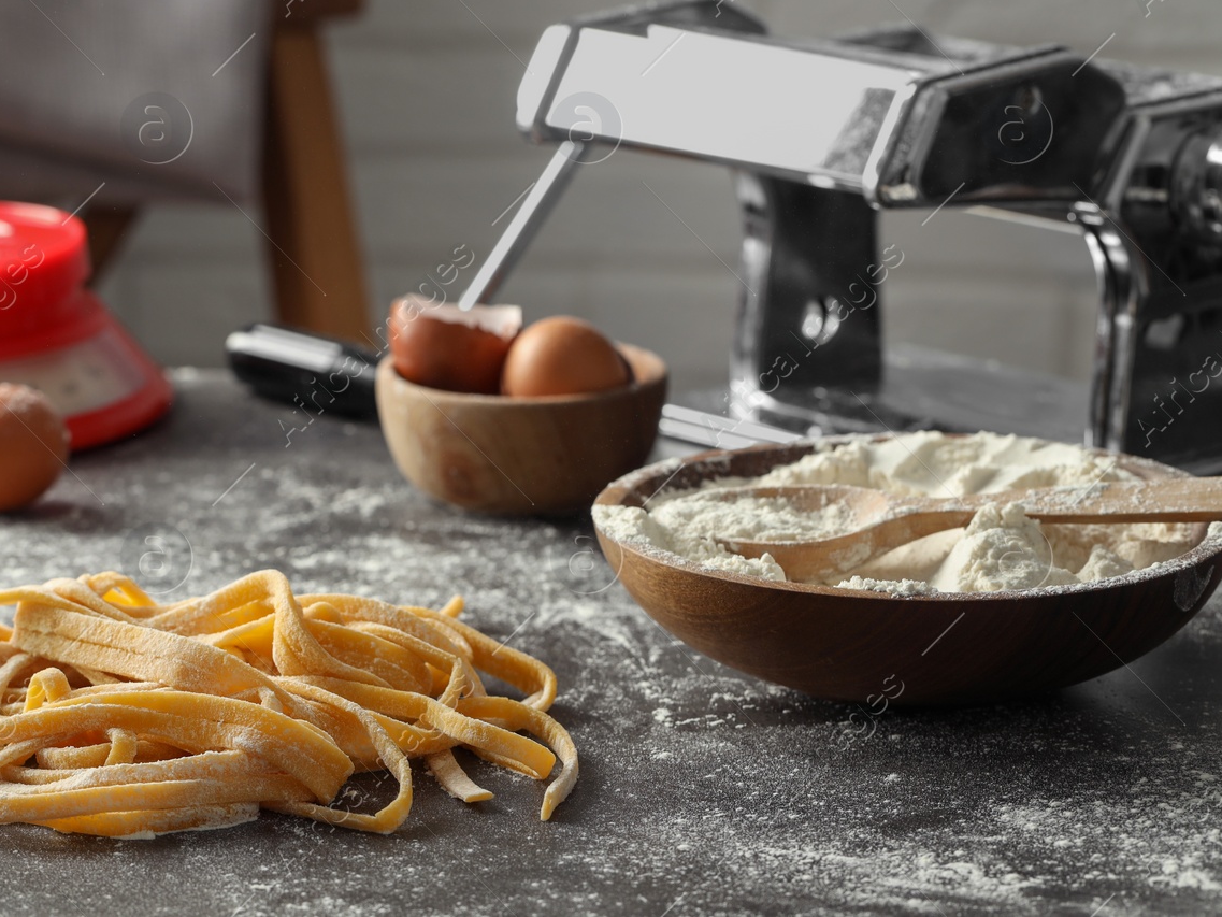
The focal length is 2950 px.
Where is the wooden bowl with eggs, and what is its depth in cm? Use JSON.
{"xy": [522, 438], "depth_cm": 116.6}
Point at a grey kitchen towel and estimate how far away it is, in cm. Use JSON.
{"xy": [88, 13], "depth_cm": 166.2}
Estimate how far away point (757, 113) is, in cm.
116.2
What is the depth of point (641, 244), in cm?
204.6
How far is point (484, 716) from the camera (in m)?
0.985
